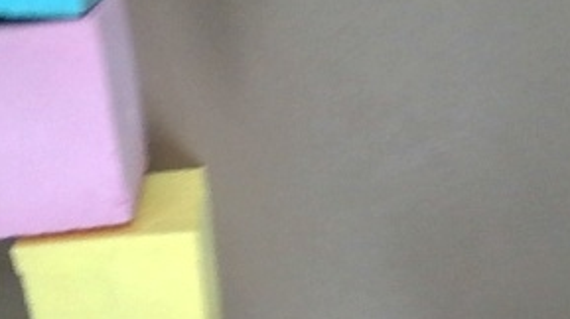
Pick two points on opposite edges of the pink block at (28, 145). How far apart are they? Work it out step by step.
True size ≈ 6.4 cm
Endpoints: (4, 21), (45, 232)
Size in pixels = √((45 - 4)² + (232 - 21)²) = 215 px
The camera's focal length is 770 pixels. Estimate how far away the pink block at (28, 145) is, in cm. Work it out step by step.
Depth = focal length × true size / size in pixels = 770 × 6.4 / 215 = 22.9 cm
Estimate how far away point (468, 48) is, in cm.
28.7
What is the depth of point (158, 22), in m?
0.27
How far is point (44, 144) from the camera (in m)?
0.23
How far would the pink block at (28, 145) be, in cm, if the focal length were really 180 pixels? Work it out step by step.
Depth = focal length × true size / size in pixels = 180 × 6.4 / 215 = 5.4 cm
